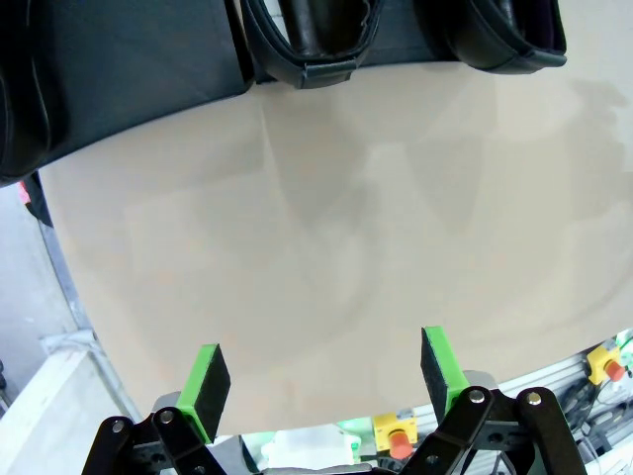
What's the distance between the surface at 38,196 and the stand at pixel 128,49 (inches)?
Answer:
Close to 26.0 inches.
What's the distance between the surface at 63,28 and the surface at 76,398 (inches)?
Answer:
Close to 61.4 inches.
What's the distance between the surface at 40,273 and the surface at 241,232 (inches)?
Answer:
Close to 59.6 inches.
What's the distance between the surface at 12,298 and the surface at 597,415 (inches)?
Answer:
Close to 93.1 inches.
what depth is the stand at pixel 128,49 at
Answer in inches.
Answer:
Depth: 8.0 inches.
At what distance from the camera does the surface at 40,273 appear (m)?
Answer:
The camera is 1.263 metres from the surface at 40,273.
